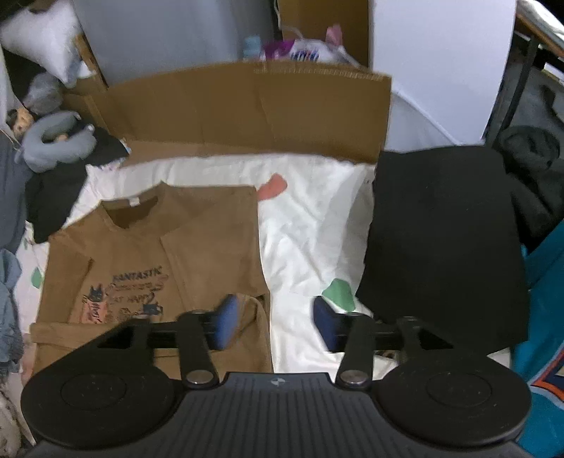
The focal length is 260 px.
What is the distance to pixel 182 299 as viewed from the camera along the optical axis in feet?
1.28

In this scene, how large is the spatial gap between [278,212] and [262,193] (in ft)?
0.19

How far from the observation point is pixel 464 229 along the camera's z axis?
0.26 metres

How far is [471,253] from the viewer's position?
0.25 m

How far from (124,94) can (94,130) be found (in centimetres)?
21.7

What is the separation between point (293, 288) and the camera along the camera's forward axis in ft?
1.25

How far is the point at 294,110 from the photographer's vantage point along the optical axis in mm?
450

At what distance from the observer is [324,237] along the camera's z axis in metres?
0.41

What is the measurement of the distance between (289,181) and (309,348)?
308 mm

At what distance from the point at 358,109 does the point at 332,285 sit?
0.30 m

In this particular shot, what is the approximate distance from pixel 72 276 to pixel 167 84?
1.639 ft

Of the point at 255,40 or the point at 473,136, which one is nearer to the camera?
the point at 473,136

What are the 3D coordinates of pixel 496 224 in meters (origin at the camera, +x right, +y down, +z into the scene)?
(0.285, -0.017, 0.243)

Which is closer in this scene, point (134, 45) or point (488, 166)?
point (488, 166)

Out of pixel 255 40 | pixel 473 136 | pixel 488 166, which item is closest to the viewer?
pixel 488 166

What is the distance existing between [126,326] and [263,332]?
283 millimetres

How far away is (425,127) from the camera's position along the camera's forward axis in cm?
38.6

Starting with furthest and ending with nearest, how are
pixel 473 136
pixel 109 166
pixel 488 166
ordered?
pixel 109 166
pixel 473 136
pixel 488 166

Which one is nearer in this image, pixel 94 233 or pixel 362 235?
pixel 362 235

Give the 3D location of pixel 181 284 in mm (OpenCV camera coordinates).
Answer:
(-153, 76, 404)

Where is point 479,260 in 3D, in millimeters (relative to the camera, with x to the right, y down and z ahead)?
(250, 28, 244)

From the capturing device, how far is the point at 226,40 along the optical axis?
0.45 metres

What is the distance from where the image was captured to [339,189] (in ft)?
1.49
